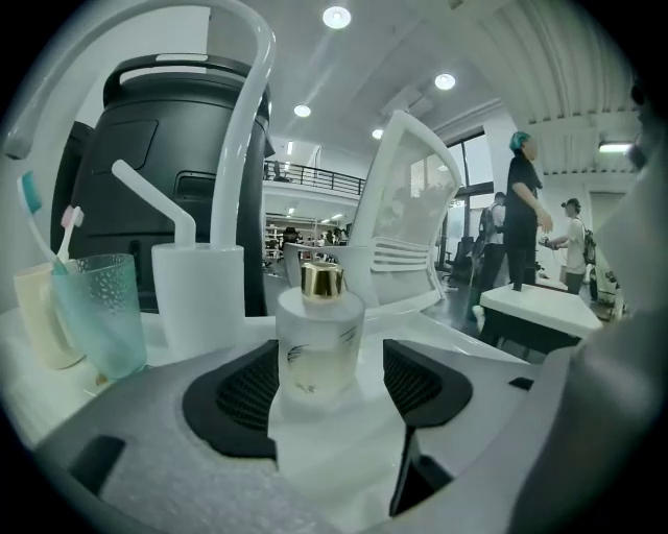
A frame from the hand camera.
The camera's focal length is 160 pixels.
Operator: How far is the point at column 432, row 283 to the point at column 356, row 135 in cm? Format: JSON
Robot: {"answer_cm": 649.5}
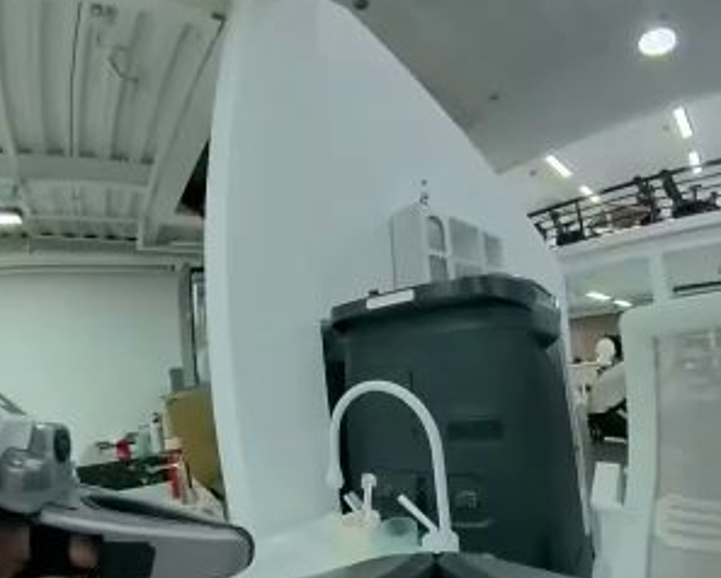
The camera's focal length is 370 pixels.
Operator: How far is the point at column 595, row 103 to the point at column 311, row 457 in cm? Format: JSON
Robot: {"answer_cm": 605.5}
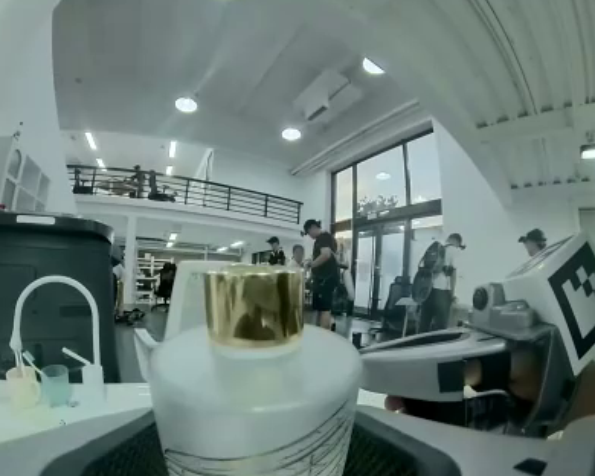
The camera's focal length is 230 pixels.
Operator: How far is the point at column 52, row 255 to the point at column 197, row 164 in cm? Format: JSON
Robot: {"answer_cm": 631.0}
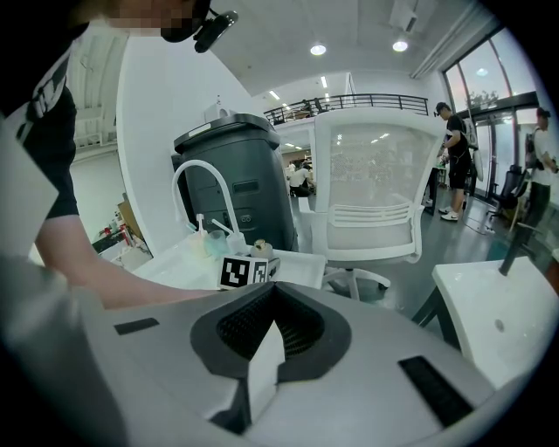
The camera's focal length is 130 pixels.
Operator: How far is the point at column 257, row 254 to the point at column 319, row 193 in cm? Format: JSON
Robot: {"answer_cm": 28.6}
